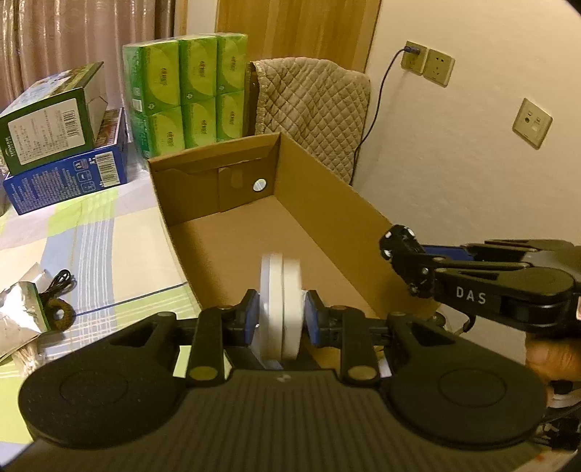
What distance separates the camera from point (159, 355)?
67 mm

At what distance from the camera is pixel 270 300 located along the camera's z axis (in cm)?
13.2

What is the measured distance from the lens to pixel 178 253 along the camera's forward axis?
1.233 feet

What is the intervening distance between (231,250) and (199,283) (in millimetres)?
74

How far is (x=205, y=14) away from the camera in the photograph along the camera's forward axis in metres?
0.526

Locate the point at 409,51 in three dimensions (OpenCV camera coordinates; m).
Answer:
(0.343, -0.488, 0.560)

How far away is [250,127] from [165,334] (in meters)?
0.671

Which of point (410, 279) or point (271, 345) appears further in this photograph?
point (410, 279)

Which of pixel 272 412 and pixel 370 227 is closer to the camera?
pixel 272 412

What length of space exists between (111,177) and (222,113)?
0.896 feet

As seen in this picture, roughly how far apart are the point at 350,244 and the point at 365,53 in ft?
2.353

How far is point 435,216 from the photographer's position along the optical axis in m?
0.715

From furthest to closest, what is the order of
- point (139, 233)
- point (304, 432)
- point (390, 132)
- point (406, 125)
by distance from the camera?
1. point (390, 132)
2. point (406, 125)
3. point (139, 233)
4. point (304, 432)

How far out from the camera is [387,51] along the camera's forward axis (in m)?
0.663

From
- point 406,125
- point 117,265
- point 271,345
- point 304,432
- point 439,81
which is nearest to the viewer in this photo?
point 304,432

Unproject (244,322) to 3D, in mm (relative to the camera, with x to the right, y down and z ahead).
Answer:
(-15, 36, 101)

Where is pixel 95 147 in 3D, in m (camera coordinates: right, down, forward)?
(-0.348, -0.154, 0.398)

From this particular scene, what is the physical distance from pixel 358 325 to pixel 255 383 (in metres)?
0.043

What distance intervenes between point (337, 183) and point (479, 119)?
0.498 metres

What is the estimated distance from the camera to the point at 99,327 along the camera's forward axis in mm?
276

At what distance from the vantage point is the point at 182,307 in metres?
0.322

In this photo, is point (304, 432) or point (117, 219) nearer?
point (304, 432)

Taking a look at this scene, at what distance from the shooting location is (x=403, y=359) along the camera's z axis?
2.72 inches
